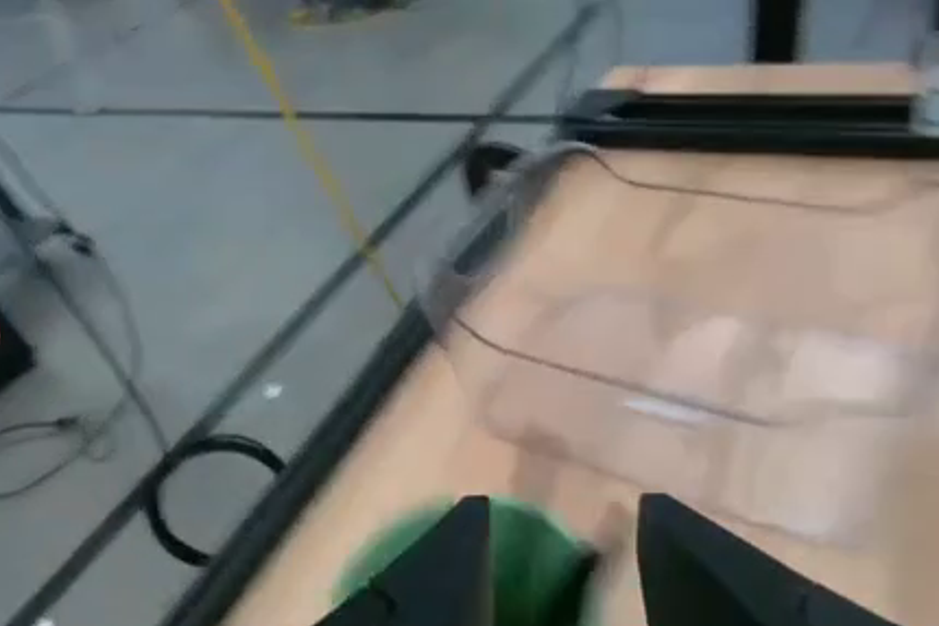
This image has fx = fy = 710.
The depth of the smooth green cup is 23.2 centimeters.
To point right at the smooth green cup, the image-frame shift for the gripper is down.
